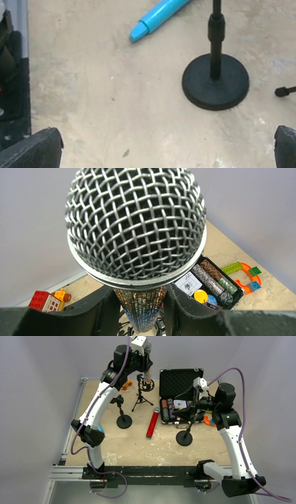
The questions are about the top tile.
| pixel (188, 68) z-depth | 62.9 centimeters |
| pixel (86, 87) → pixel (127, 12) length | 18.7 centimeters |
| camera depth of pixel (99, 118) | 61.0 centimeters |
| viewer distance to pixel (85, 114) | 61.8 centimeters |
| pixel (88, 160) observed depth | 56.8 centimeters |
| real distance pixel (31, 67) to pixel (188, 68) | 28.4 centimeters |
| pixel (85, 114) to pixel (88, 160) dist | 8.3 centimeters |
